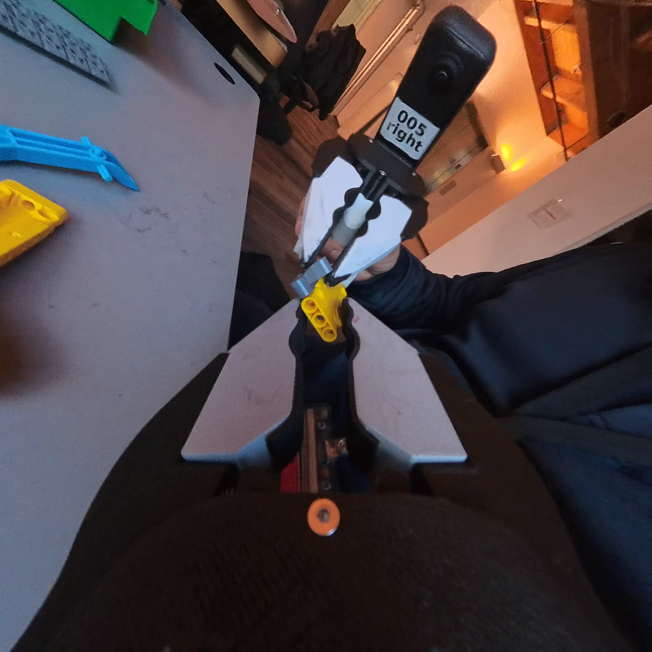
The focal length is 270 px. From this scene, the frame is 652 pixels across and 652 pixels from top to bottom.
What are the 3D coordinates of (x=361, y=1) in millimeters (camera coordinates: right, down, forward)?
(576, -5268, 4442)

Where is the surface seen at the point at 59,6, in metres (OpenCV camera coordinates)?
(-0.214, -0.257, 0.220)

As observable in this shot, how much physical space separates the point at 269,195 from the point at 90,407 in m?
2.07

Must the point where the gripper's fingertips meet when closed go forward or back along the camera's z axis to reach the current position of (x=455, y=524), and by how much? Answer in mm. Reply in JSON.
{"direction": "back", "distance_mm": 103}

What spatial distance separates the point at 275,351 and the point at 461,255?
10.374 ft

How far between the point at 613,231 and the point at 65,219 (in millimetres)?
2993

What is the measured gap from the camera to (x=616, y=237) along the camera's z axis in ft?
6.53

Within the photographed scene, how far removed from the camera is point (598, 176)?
2.21m

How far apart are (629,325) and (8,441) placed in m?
0.37

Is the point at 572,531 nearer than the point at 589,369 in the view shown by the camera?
Yes

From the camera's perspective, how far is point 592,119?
3609mm

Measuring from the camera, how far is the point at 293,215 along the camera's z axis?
2.06m

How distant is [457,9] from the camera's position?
0.15 metres

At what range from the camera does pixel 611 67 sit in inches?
122.81

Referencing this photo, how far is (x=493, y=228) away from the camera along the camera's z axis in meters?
2.70

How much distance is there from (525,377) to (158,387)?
26.8 centimetres

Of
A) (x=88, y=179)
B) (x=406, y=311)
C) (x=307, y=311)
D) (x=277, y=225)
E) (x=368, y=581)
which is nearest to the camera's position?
(x=368, y=581)

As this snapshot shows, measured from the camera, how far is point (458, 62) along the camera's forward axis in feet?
0.54

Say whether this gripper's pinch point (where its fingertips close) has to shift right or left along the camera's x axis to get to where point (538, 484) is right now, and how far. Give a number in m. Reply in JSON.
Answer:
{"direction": "right", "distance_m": 0.045}

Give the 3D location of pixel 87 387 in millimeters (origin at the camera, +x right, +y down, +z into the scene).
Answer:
(-97, 25, 111)

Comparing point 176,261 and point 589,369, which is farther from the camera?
point 589,369

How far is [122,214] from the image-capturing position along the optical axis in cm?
16.4

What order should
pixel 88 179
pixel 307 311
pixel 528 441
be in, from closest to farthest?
pixel 307 311 < pixel 88 179 < pixel 528 441

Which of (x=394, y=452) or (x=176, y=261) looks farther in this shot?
(x=176, y=261)

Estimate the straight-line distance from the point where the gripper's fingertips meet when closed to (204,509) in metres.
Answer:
0.12

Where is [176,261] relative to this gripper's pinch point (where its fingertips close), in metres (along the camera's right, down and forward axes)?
(-0.096, -0.026, 0.024)

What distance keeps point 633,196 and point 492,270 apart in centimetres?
98.1
